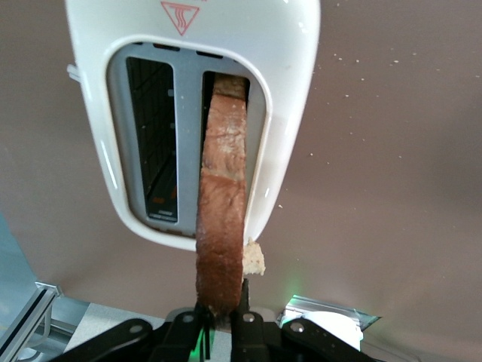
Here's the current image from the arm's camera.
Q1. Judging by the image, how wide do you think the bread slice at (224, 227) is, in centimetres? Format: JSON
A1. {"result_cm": 1.8}

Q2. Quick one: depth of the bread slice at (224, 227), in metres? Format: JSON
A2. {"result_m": 0.105}

